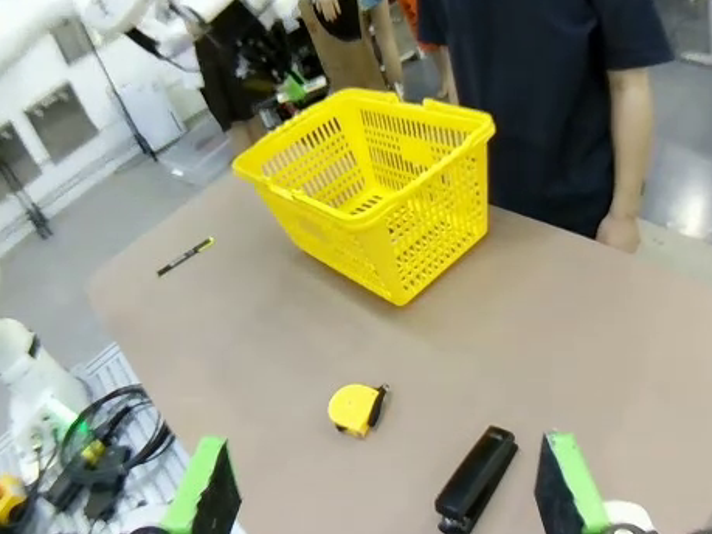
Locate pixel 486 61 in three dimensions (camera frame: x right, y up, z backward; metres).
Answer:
(0.219, 0.350, -0.896)

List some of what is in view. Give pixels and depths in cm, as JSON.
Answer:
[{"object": "basket", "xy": [346, 219], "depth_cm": 64.7}]

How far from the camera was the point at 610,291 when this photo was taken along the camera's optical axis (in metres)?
0.675

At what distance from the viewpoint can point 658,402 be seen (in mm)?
538

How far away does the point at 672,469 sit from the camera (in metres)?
0.477

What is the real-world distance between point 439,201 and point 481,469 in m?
0.345

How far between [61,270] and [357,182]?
3062 mm

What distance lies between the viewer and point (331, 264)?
871mm

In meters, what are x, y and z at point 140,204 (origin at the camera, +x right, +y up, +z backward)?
(-1.480, 0.429, -3.653)

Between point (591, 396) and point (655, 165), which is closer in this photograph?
point (591, 396)

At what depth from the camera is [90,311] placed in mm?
2859

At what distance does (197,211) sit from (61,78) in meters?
3.562

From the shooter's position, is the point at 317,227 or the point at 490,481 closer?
the point at 490,481

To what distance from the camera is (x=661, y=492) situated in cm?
46.4

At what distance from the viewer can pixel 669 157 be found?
2.311 m

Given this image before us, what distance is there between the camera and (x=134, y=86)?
3858mm

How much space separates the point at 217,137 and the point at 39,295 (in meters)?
1.622
